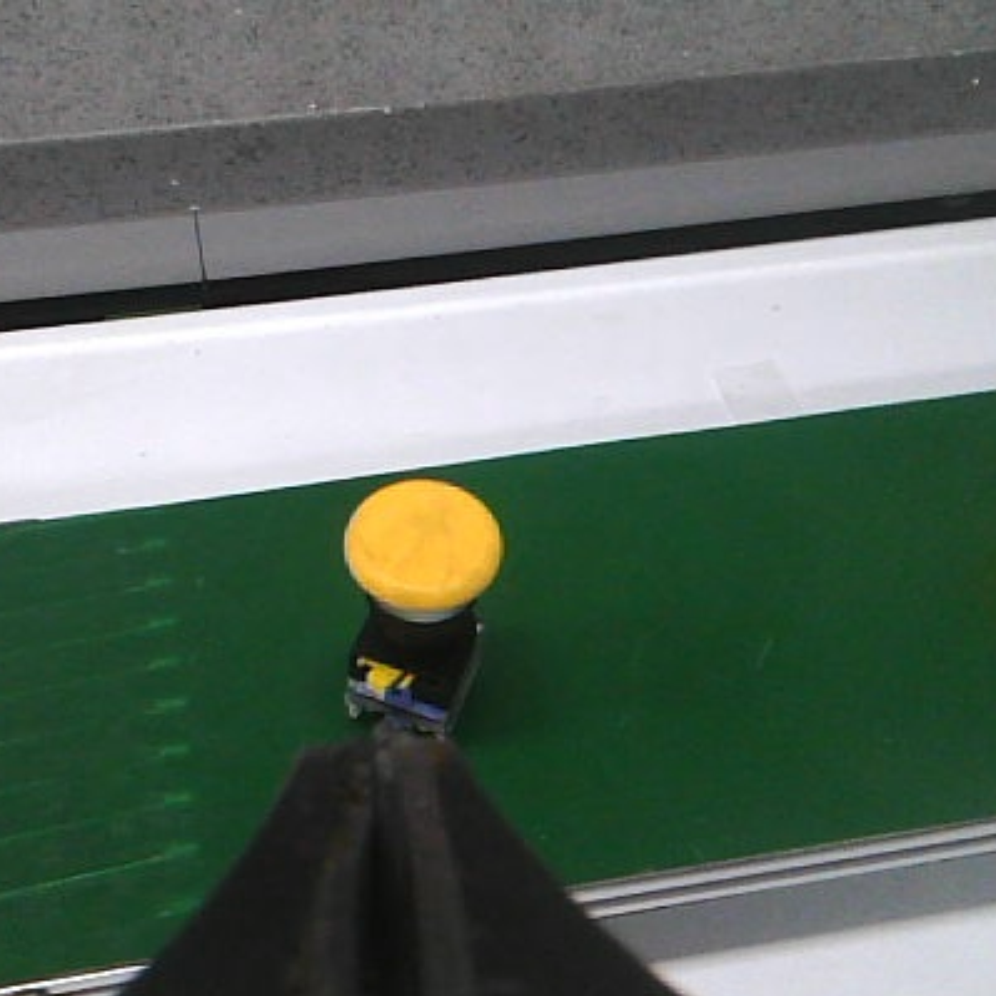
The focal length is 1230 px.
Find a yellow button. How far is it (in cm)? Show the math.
Pixel: (423, 542)
Edge pixels: (345, 546), (500, 546)
Apparent span = 500 - 345 = 155 px
Physical span ≈ 3.8 cm
Distance = focal length * physical span / apparent span = 1230 * 3.8 / 155 = 30.2 cm
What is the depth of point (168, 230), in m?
0.528
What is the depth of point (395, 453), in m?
0.509
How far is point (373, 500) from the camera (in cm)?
30.8
